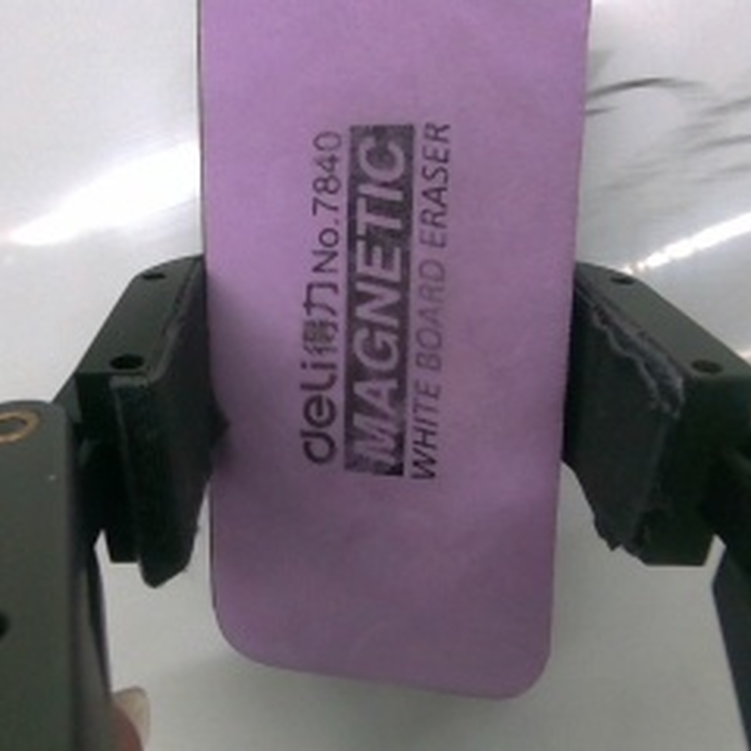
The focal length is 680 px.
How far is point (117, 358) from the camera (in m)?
0.08
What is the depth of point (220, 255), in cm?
10.3
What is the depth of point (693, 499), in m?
0.08
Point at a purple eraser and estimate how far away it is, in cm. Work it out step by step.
Position in the image: (395, 107)
Opposite edges: (214, 348), (564, 348)
Size in pixels = 564 - 214 = 350 px
True size ≈ 5.2 cm
Depth = focal length × true size / size in pixels = 680 × 5.2 / 350 = 10.1 cm
